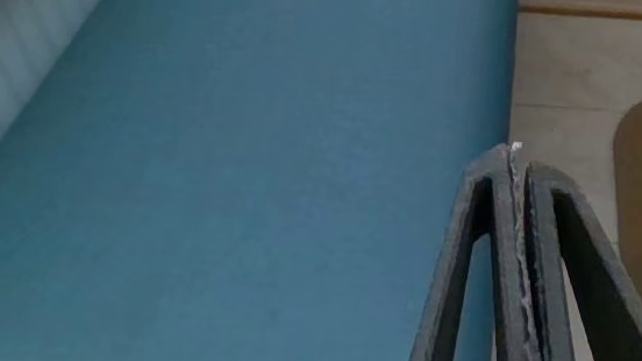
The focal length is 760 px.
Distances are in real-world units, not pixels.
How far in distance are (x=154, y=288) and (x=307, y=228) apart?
0.123 meters

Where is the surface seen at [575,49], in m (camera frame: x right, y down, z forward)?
(0.504, -0.261, 1.470)

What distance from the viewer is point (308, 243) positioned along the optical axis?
0.601 metres

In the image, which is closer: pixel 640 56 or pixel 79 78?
pixel 79 78

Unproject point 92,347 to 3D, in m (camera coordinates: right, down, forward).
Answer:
(-0.158, 0.119, 0.560)

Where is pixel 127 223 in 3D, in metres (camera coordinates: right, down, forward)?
(-0.153, 0.036, 0.642)

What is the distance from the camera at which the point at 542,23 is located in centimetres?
153.8

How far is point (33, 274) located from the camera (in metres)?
0.615

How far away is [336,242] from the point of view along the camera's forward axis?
59.9cm

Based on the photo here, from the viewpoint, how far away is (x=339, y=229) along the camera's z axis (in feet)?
1.997

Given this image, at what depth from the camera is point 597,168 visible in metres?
1.251

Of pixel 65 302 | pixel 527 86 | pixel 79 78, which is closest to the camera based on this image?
pixel 65 302

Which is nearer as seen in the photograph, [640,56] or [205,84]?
[205,84]

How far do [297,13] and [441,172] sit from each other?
0.284 meters

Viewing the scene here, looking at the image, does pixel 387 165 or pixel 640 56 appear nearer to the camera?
pixel 387 165

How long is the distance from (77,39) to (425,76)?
367mm

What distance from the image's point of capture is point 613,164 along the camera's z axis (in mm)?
1255

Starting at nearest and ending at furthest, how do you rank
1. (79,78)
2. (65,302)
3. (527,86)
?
(65,302), (79,78), (527,86)

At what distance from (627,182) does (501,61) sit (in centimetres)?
57.7

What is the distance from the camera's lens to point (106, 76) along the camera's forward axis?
2.583 feet

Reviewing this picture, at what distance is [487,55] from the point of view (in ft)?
2.474

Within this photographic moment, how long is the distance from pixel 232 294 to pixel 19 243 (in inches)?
7.23
